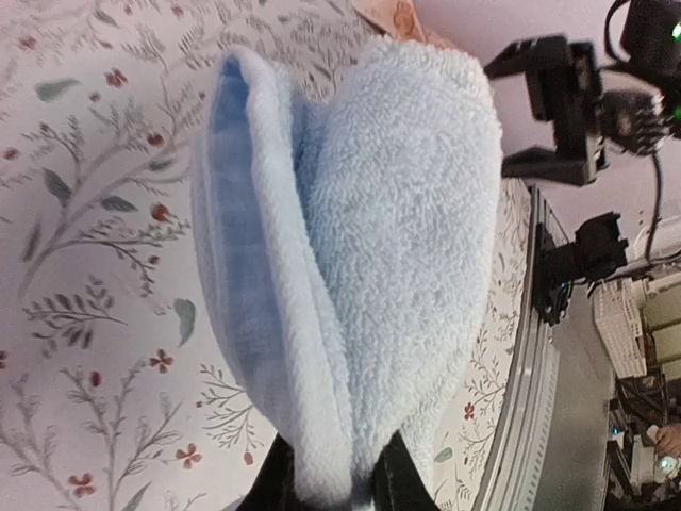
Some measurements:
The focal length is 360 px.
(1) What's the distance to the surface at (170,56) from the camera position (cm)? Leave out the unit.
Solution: 23.8
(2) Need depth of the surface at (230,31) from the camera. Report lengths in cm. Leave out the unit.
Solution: 28.7
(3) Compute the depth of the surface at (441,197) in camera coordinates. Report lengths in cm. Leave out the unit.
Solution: 8.3
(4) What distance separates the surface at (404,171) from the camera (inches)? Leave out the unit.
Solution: 3.3
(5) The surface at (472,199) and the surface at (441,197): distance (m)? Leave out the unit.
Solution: 0.009
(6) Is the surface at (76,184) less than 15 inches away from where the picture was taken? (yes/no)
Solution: Yes.
